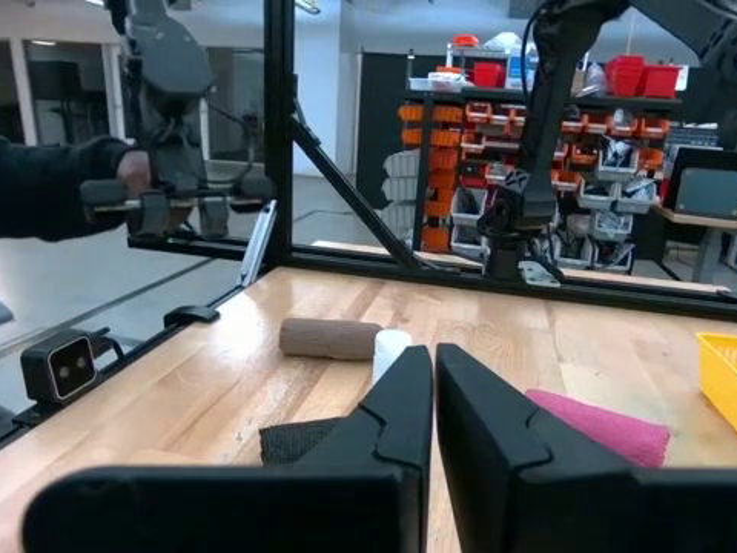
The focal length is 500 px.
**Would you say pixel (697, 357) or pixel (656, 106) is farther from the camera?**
Pixel (656, 106).

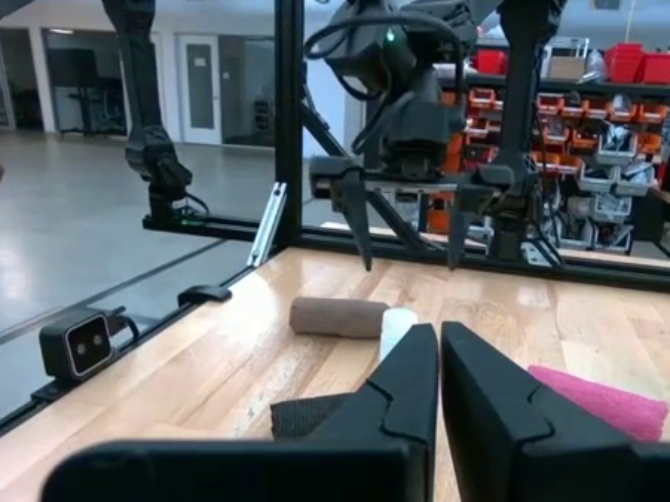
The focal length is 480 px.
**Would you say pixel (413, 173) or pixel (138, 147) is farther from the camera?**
Pixel (138, 147).

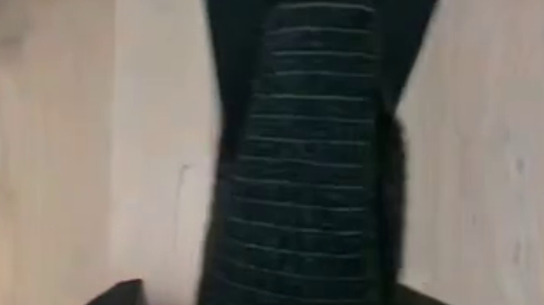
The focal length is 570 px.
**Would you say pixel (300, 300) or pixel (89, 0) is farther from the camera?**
Pixel (89, 0).

